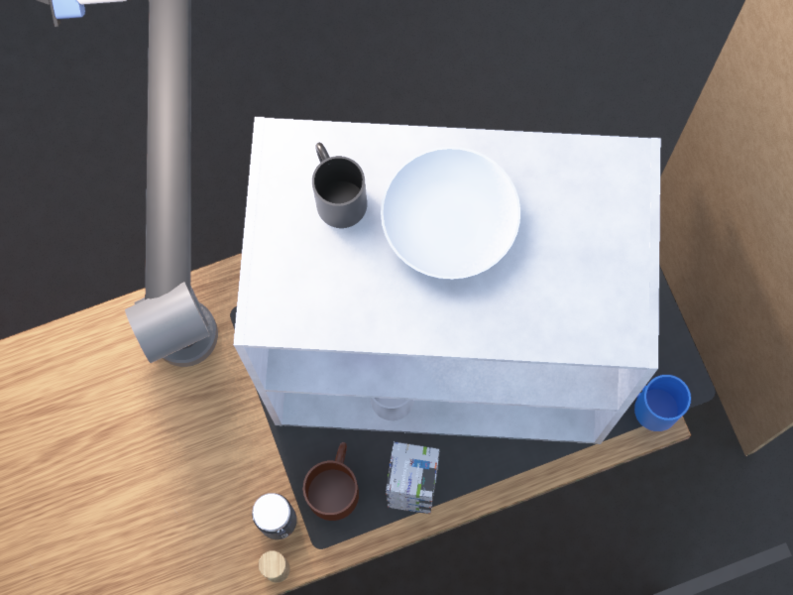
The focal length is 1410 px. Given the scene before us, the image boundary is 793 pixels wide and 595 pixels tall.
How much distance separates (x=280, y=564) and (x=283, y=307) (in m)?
0.543

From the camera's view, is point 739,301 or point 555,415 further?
point 739,301

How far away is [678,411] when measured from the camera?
89.31 inches

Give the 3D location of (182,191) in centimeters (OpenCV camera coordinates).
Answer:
(-30.1, -14.9, 198.6)

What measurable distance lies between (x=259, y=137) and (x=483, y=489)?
0.739 metres

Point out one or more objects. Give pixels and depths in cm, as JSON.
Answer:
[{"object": "mug", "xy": [338, 188], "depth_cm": 180.1}, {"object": "jar", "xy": [274, 516], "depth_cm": 212.9}]

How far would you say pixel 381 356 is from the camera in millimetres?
2022

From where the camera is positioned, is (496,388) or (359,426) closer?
(496,388)

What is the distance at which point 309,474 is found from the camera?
2.191 meters

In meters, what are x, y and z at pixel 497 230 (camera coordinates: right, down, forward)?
(0.127, -0.084, 1.772)

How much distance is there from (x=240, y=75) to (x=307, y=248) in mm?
1579

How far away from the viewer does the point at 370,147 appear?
1.820 m

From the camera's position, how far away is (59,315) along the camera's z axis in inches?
123.03

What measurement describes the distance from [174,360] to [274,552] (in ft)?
1.186

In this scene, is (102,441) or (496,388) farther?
(102,441)

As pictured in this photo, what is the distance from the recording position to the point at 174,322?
1.897m

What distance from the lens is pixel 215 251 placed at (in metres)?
3.161

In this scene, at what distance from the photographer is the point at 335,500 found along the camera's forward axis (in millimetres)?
2244
